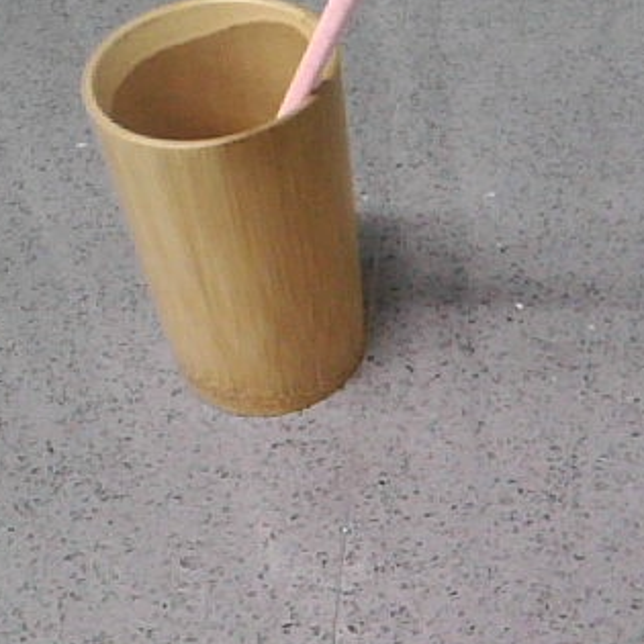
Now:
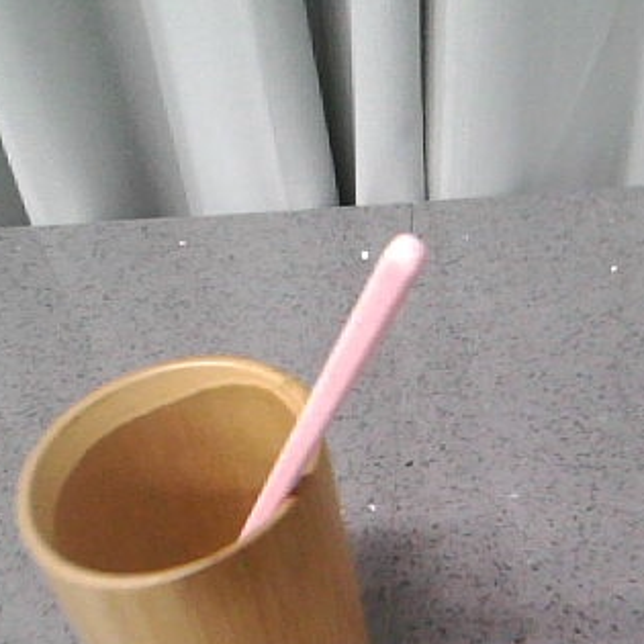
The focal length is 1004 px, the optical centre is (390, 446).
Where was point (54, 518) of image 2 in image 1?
[111, 105]
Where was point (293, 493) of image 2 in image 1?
[313, 93]
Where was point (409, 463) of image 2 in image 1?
[399, 164]
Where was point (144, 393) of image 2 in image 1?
[185, 22]
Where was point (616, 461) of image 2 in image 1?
[582, 171]
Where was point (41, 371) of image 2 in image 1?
[63, 70]
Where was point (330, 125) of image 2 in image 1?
out of view
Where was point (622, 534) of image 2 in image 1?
[580, 227]
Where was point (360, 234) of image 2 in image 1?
out of view
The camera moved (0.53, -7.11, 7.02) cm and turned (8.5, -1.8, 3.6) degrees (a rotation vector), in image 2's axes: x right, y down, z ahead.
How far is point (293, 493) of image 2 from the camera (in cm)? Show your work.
Same point in image 1: (313, 93)
Lens distortion: small
Without the rotation = (313, 93) rotated by (-8.5, 1.8, -3.6) degrees = (331, 258)
Disparity in y = 258 − 493 = -235 px
Pixels from centre = 258 − 446 = -188 px
Depth = (focal length × move down − pixels from centre × move ahead) ÷ disparity = (1004 × (-7.11) − (-188) × 7.02) ÷ (-235) = (-7138.44 − (-1319.76)) ÷ (-235) = -5818.68 ÷ (-235) = 24.8 cm
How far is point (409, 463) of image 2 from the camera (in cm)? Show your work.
Same point in image 1: (399, 164)
Lens distortion: small
Without the rotation = (399, 164) rotated by (-8.5, 1.8, -3.6) degrees = (417, 318)
Disparity in y = 318 − 463 = -145 px
Pixels from centre = 318 − 446 = -128 px
Depth = (focal length × move down − pixels from centre × move ahead) ÷ disparity = (1004 × (-7.11) − (-128) × 7.02) ÷ (-145) = (-7138.44 − (-898.56)) ÷ (-145) = -6239.88 ÷ (-145) = 43.0 cm
